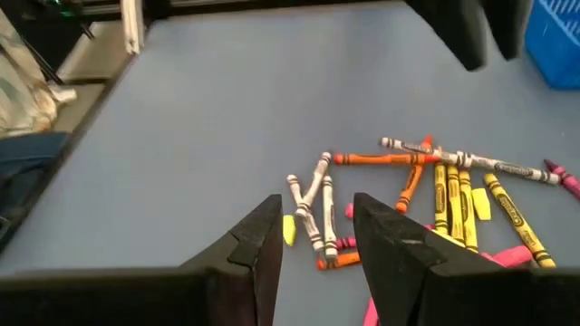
<question>For someone opposite the camera, to bring the magenta crayon @ column 571, row 182 closer to the orange crayon @ column 403, row 198, should I say move it to your right or left?
(A) right
(B) left</question>
<answer>(A)</answer>
<question>Scanning the image column by column from left to right, which do you reach first, the orange crayon @ column 403, row 198 or the magenta crayon @ column 571, row 182?
(A) the magenta crayon
(B) the orange crayon</question>
<answer>(B)</answer>
